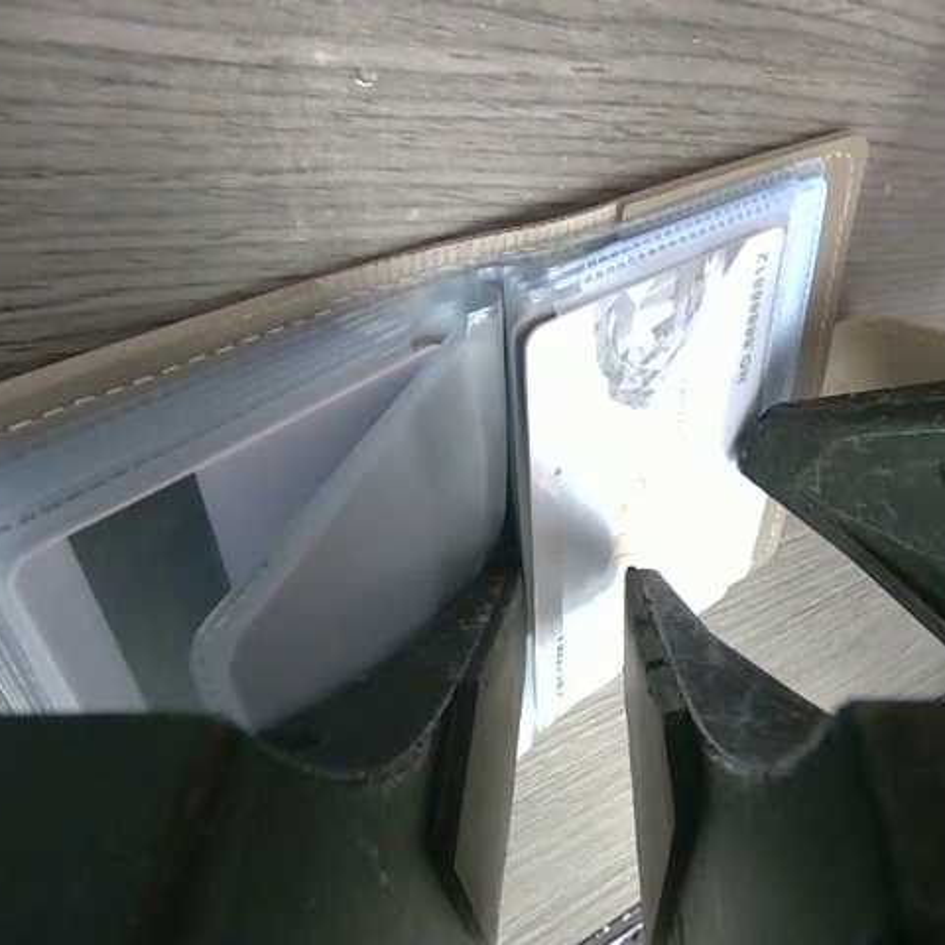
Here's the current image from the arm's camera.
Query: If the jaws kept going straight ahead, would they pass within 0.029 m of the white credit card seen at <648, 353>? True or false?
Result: False.
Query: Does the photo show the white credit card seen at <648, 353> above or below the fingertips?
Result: Above.
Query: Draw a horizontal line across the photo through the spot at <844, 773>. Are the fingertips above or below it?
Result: Above.
